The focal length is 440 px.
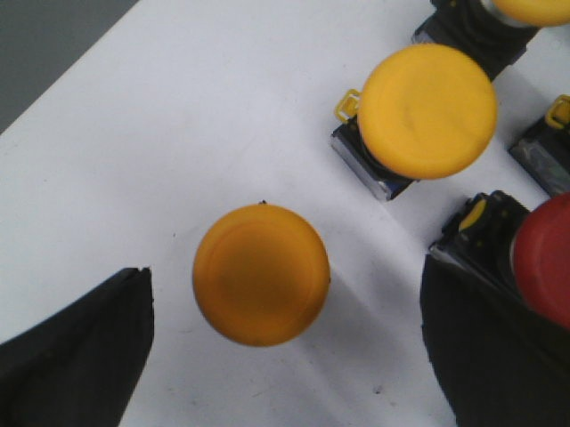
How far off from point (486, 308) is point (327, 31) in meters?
0.15

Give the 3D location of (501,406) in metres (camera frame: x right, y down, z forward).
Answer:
(0.039, 0.039, 0.080)

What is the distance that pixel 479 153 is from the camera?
123mm

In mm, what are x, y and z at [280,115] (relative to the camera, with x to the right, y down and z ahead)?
(-2, -36, 199)

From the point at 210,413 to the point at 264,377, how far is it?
27 mm

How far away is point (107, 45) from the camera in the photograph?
0.668 ft

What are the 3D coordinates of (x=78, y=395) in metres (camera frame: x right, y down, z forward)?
(-0.036, 0.035, 0.077)

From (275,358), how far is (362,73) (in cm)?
13.3

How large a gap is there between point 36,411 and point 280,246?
0.07 metres

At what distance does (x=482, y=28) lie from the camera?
0.15 metres

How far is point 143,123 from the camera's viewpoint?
0.20 meters

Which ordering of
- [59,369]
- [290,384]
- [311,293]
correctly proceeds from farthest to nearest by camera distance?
[290,384] > [311,293] > [59,369]

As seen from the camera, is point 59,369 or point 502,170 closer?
point 59,369

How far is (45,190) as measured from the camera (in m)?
0.20

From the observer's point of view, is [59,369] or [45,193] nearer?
[59,369]

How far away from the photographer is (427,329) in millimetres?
114

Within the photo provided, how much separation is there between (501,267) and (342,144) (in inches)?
2.84

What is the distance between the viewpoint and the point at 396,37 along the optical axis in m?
0.20

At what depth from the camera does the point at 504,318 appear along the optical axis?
0.268 ft

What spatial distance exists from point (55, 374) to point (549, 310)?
11.7 centimetres

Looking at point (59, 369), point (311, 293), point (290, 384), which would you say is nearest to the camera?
point (59, 369)

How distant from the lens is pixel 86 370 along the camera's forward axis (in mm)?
79

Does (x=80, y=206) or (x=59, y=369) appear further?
(x=80, y=206)
